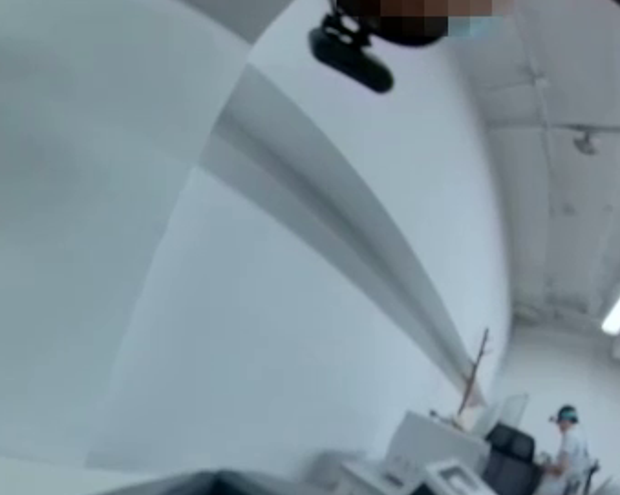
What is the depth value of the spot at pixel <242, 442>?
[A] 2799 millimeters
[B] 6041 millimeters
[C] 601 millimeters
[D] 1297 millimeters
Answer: [C] 601 millimeters
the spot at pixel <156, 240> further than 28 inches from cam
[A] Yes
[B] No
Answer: [B] No
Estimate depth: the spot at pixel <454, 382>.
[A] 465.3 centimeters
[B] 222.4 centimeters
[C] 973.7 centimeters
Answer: [B] 222.4 centimeters
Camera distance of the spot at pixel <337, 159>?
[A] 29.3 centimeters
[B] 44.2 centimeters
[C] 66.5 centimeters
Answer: [C] 66.5 centimeters
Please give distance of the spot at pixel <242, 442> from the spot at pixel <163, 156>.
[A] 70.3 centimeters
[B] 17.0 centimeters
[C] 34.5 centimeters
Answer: [A] 70.3 centimeters
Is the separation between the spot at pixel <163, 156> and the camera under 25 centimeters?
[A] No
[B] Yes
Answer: [A] No
